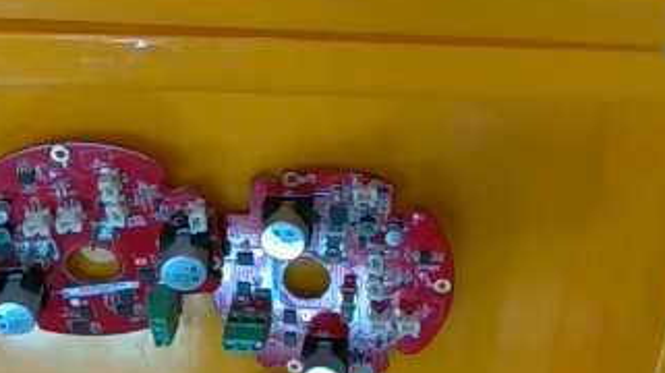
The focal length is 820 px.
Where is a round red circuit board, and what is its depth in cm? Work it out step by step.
Position in the image: (384, 278)
Opposite edges: (225, 261), (452, 293)
Size in pixels = √((452 − 225)² + (293 − 261)²) = 229 px
True size ≈ 8.4 cm
Depth = focal length × true size / size in pixels = 820 × 8.4 / 229 = 30.1 cm
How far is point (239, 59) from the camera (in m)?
0.205
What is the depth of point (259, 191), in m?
0.288
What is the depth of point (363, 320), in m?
0.304
